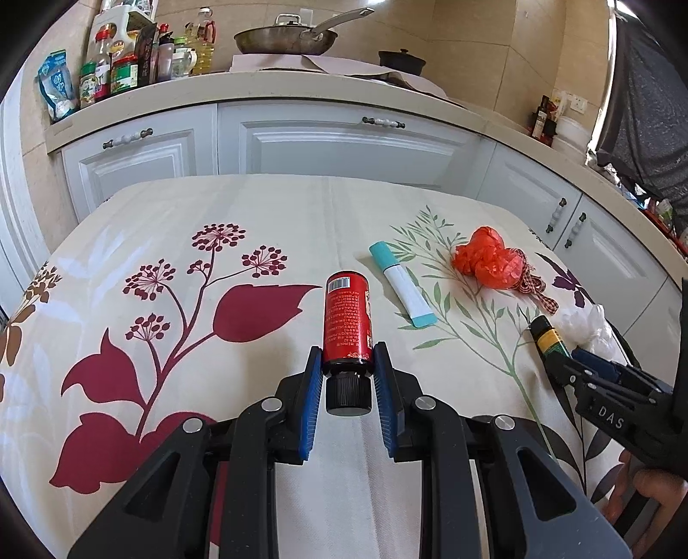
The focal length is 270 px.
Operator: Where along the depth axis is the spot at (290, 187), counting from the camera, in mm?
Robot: Looks like 346 mm.
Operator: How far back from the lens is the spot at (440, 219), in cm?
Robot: The spot at (440, 219) sits about 34.3 cm away.
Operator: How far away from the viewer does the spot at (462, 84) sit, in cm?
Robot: Looks like 78.3 cm.
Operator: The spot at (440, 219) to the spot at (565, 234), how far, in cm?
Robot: It's about 52.9 cm.
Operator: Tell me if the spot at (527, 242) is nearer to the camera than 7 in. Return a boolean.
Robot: false
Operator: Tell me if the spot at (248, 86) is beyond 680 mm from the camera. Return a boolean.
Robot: false
